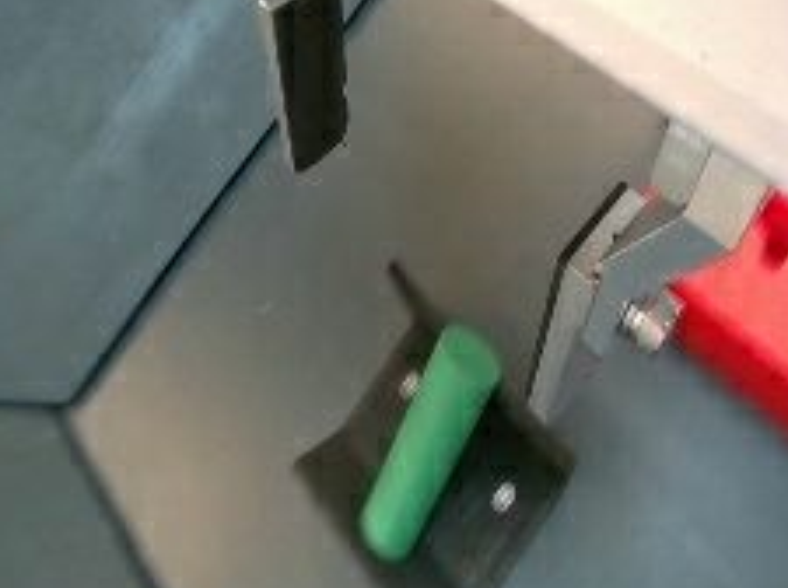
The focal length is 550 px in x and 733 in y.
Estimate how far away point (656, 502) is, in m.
0.301
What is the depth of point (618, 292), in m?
0.106
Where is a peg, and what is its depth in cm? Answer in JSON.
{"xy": [425, 446], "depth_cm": 27.1}
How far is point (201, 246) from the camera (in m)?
0.412
